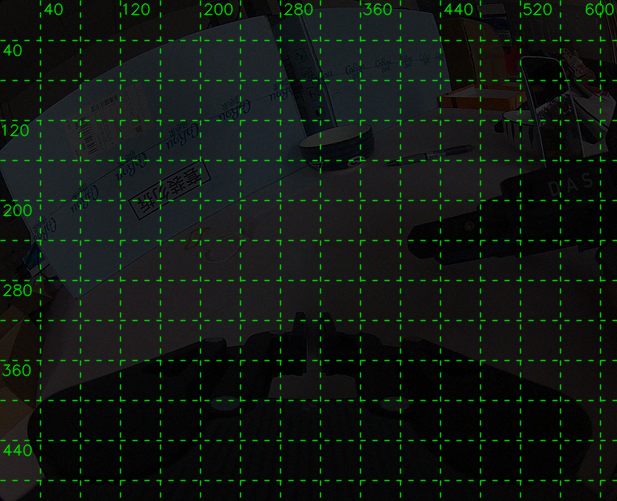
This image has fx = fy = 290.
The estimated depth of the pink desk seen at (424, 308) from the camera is 18 centimeters.
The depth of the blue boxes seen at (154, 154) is 36 centimeters.
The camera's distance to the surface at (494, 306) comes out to 16 centimeters.
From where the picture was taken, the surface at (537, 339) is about 12 centimeters away.
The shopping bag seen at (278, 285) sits 24 centimeters from the camera.
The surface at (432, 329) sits 16 centimeters from the camera.
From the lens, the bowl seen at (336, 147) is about 37 centimeters away.
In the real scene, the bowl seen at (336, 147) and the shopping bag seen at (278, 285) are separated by 22 centimeters, point to point.
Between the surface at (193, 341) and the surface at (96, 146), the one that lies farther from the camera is the surface at (96, 146).
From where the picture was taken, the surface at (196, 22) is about 294 centimeters away.
